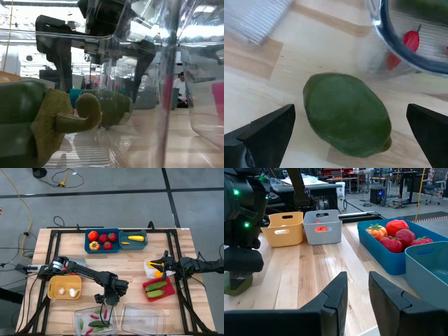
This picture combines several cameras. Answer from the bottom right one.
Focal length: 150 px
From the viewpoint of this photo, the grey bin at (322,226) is 530 mm away.
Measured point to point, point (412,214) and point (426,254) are 4291 mm apart.
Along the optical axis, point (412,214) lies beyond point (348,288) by 3713 mm.
